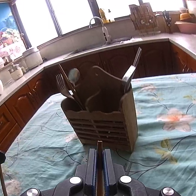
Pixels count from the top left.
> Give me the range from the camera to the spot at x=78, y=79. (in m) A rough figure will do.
around 0.33 m
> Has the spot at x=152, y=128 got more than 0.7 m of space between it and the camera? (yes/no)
no
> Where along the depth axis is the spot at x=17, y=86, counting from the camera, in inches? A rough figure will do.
around 46 in
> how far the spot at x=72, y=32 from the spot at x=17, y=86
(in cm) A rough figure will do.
around 117 cm
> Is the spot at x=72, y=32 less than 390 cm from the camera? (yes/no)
yes
